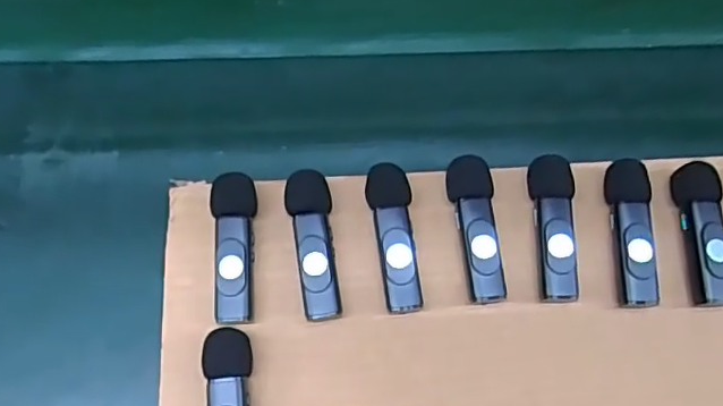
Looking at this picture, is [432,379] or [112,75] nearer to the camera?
[432,379]

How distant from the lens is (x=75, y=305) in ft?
0.93

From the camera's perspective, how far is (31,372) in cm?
27.6

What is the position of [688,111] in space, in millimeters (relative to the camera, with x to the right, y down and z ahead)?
(160, -45, 318)

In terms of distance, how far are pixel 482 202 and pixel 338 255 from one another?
0.07 metres

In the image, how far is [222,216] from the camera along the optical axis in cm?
28.1

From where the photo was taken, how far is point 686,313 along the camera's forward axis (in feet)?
0.92

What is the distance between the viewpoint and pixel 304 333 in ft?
0.91

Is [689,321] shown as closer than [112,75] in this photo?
Yes

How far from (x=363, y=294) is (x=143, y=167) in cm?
11.8

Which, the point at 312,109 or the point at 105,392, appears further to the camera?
the point at 312,109

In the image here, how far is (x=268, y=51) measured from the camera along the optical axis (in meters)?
0.34

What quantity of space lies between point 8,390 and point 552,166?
0.25 meters

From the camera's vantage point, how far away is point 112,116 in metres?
0.31

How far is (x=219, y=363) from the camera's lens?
0.26 metres

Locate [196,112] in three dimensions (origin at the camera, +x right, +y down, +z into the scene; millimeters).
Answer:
(-80, -43, 315)

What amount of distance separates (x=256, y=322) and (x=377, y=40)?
16.1 centimetres

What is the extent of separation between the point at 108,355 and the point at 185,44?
16.1 cm

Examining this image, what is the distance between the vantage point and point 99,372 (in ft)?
0.90

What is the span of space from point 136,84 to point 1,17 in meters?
0.12

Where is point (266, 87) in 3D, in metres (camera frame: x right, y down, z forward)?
(-0.047, -0.057, 0.324)
